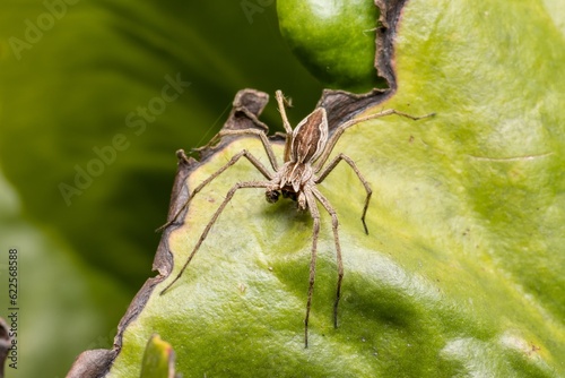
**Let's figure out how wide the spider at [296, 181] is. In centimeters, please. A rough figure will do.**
3 cm.

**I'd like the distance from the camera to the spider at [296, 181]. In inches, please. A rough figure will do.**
5 in.

